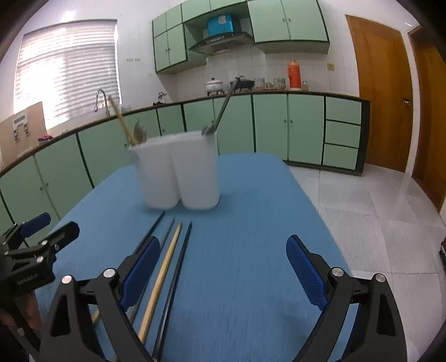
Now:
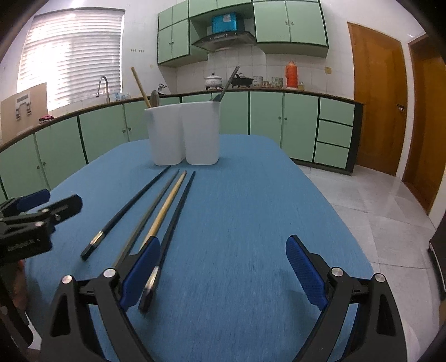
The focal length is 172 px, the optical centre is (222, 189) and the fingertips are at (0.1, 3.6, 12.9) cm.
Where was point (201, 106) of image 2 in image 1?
[192, 142]
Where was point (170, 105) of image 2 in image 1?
[157, 142]
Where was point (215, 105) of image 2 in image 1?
[210, 138]
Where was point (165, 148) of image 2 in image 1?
[157, 189]
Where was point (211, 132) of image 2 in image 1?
[207, 169]
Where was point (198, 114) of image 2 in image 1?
[190, 151]
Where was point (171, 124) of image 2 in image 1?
[160, 163]
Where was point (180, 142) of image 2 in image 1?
[173, 182]
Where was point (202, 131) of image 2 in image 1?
[196, 172]
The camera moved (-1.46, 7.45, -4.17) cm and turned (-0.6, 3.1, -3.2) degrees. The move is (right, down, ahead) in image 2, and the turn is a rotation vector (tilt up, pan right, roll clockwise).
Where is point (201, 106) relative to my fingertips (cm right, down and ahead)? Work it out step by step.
Match in image 1: (192, 142)
Lens distortion: too large to triangulate
Depth by eye ~ 27.8 cm
Right of the camera ~ -3.8 cm
Down from the camera ~ -14.9 cm
From the fingertips = (right, down, depth) - fingertips = (-3.8, -14.9, 27.8) - (0.1, 3.6, 12.9) = (-3.9, -18.5, 14.9) cm
Between the fingers? no
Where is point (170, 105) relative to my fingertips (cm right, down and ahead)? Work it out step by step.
Match in image 1: (157, 142)
Lens distortion: too large to triangulate
Depth by eye ~ 28.1 cm
Right of the camera ~ -9.7 cm
Down from the camera ~ -15.7 cm
From the fingertips = (right, down, depth) - fingertips = (-9.7, -15.7, 28.1) - (0.1, 3.6, 12.9) = (-9.8, -19.3, 15.2) cm
Between the fingers? no
